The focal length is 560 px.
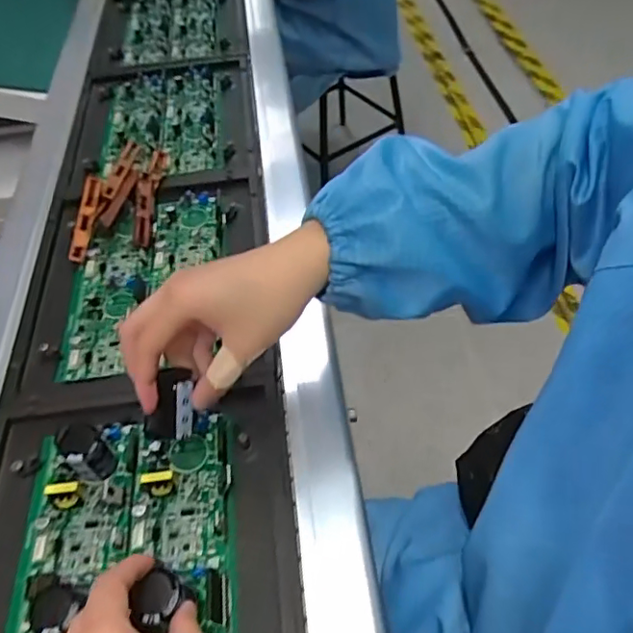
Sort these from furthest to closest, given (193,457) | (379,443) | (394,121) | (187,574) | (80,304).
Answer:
(394,121) → (379,443) → (80,304) → (193,457) → (187,574)

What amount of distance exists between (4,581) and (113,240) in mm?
323

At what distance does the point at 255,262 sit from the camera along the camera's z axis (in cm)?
36.5

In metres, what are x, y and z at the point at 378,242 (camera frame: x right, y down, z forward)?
(0.039, -0.047, 0.359)

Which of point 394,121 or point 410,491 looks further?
point 394,121

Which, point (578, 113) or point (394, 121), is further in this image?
point (394, 121)

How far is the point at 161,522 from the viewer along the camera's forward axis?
15.84 inches

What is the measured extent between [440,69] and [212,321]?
84.44 inches

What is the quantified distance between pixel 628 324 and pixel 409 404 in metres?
0.988

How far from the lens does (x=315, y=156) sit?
158.7 cm

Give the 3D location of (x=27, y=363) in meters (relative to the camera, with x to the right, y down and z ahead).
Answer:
(-0.257, 0.041, 0.492)

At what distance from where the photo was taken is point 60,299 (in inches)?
20.98

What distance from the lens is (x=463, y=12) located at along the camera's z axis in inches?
98.00

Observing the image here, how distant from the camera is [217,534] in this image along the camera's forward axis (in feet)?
1.296

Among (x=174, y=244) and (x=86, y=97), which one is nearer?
(x=174, y=244)

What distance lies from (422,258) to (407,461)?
1.008 m

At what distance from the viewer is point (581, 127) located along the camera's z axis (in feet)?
1.314

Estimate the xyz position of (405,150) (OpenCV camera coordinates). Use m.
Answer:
(0.062, -0.117, 0.395)

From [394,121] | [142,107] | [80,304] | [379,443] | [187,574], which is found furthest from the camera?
[394,121]

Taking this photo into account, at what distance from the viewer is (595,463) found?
11.80 inches

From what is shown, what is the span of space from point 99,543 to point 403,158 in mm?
344

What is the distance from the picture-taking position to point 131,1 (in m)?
0.931

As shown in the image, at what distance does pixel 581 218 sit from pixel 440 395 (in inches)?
34.97
